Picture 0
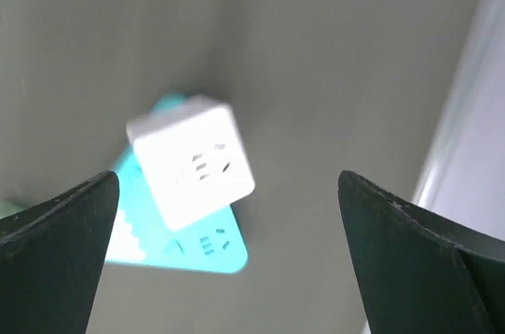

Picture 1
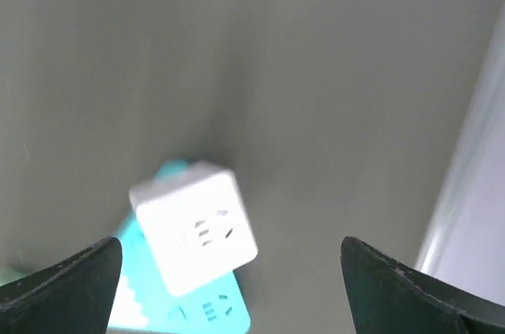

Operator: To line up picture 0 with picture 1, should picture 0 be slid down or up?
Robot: down
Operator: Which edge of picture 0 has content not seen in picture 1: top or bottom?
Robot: bottom
